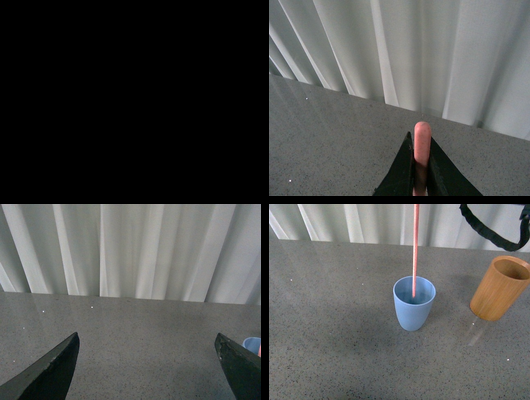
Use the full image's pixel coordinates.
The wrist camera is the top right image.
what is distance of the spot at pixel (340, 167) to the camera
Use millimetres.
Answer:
Around 380 mm.
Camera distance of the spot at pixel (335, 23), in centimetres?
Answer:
Around 40.0 cm.
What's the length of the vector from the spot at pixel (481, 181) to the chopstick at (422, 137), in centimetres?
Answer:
Around 33.3 cm.
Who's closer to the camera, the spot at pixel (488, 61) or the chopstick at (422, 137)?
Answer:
The chopstick at (422, 137).
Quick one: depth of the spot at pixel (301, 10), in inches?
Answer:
Around 17.1 in.
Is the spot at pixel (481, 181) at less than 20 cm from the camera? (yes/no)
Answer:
No.
